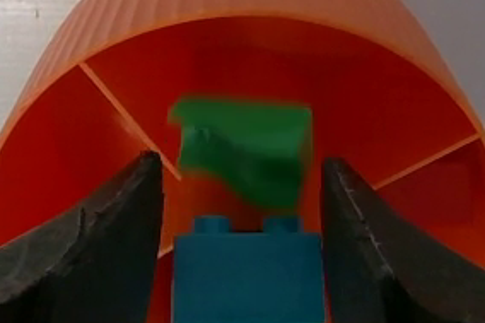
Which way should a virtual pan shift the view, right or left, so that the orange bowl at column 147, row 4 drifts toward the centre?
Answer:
left
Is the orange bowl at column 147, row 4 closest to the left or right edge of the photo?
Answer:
left
